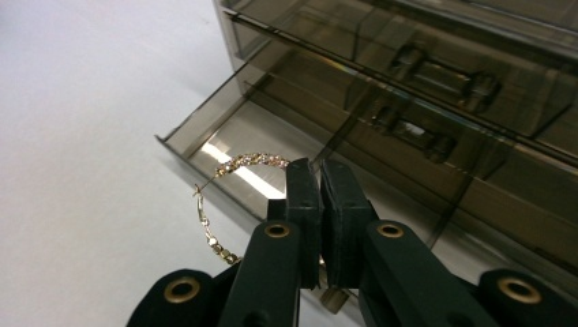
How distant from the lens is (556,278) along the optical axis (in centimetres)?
14.3

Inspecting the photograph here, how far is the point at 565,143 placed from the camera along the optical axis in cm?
9.6

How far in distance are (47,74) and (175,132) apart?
0.167 m

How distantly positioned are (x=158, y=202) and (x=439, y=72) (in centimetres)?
16.3

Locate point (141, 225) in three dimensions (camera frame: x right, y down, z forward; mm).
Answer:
(-87, 37, 174)

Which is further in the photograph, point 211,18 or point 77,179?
point 211,18

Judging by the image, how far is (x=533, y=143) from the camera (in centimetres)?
10.2

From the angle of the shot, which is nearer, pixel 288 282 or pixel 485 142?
pixel 288 282

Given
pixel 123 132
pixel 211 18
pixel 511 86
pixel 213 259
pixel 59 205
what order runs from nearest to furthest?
1. pixel 511 86
2. pixel 213 259
3. pixel 59 205
4. pixel 123 132
5. pixel 211 18

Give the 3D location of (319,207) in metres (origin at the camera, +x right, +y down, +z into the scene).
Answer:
(0.008, 0.011, 0.076)

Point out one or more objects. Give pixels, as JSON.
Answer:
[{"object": "gold hoop earring", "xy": [214, 198]}]

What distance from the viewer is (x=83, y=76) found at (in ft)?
0.788

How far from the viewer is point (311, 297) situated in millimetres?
148

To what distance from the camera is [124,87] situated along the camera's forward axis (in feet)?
0.757

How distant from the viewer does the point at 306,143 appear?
19.1cm

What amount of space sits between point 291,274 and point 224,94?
5.90 inches

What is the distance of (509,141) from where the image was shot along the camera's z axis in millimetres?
107

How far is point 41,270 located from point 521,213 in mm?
258
